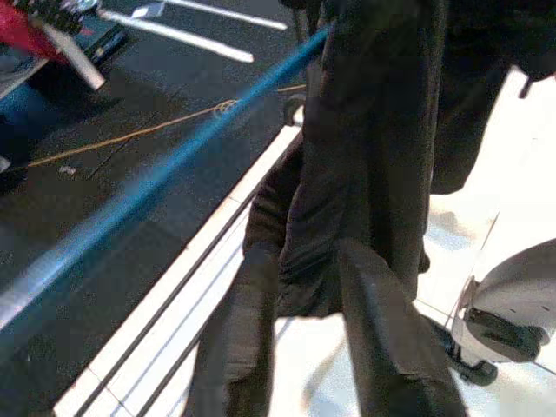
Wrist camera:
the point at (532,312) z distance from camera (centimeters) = 39
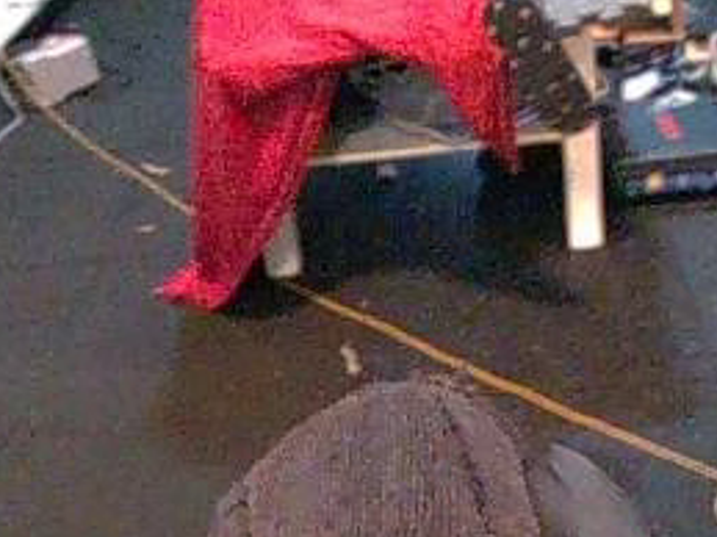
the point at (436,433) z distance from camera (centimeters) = 9
